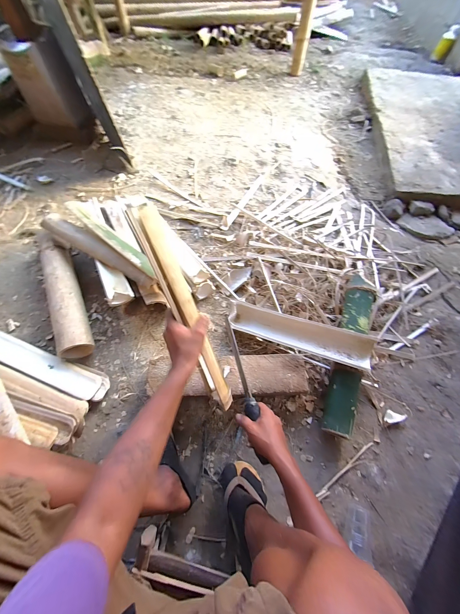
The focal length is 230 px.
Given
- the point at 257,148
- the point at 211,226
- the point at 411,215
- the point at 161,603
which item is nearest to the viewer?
the point at 161,603

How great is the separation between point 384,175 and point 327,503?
1488 millimetres

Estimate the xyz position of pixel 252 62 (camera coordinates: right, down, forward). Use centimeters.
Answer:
(18.2, -197.6, 186.5)

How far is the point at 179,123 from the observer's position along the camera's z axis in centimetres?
139.7

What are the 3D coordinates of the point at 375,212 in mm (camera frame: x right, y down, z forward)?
(715, -464, 1131)

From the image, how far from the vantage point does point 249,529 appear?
16.73 inches

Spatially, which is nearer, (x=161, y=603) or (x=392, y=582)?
(x=161, y=603)

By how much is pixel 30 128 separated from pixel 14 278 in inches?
40.70

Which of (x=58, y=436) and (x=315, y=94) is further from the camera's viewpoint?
(x=315, y=94)

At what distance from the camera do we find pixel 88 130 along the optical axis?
133.7 centimetres

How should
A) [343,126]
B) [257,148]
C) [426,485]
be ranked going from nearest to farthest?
[426,485]
[257,148]
[343,126]

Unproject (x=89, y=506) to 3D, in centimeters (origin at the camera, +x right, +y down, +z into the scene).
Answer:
(-16.5, 23.3, 26.9)

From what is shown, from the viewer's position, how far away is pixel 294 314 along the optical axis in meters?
0.798

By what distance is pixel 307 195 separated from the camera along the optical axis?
1122 millimetres

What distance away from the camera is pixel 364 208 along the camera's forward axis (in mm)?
1109

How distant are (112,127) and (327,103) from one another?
1466 mm

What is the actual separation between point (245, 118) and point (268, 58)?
3.155ft

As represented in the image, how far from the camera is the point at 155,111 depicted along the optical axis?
1.445 metres

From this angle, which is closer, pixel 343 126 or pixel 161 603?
pixel 161 603

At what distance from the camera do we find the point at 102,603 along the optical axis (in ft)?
0.662

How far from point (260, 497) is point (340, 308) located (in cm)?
60.0

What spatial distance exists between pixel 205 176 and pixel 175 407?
1.145 m

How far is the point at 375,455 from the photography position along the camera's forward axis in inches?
25.01
